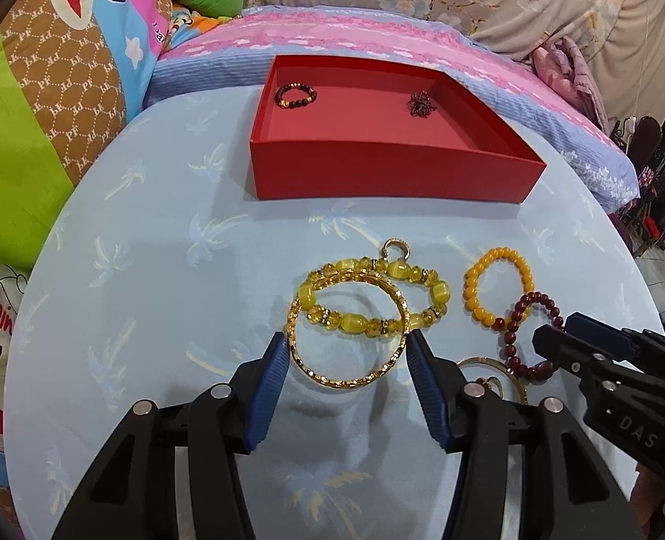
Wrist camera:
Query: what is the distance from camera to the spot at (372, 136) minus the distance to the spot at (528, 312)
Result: 3.9 inches more distance.
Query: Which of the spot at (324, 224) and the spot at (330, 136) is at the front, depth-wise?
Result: The spot at (324, 224), I think.
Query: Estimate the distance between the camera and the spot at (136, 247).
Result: That's 6.4 inches.
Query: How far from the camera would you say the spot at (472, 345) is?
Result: Its depth is about 5.7 inches.
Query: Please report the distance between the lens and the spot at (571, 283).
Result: Around 6.9 inches.
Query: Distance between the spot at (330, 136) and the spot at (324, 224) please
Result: 4.6 inches or so.
